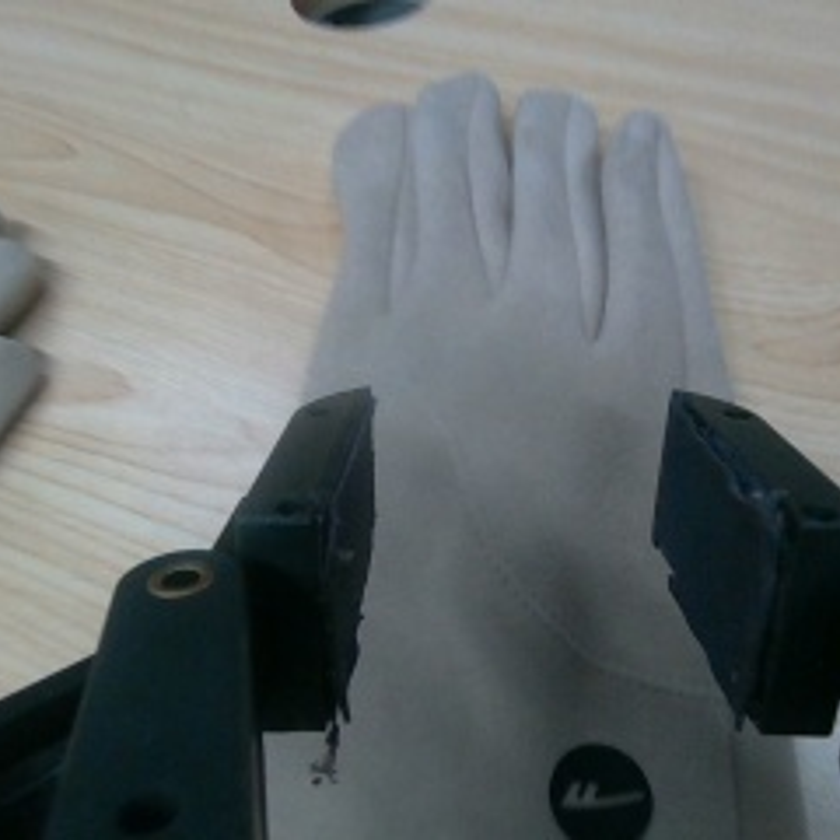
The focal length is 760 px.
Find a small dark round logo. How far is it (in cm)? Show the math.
Pixel: (600, 799)
Opposite edges: (551, 792), (649, 792)
Size in the image = 649 − 551 = 98 px
Physical size ≈ 1.2 cm
Depth = focal length × physical size / size in the image = 760 × 1.2 / 98 = 9.3 cm
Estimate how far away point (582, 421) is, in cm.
12.8
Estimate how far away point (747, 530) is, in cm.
7.4
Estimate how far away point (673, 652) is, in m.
0.104
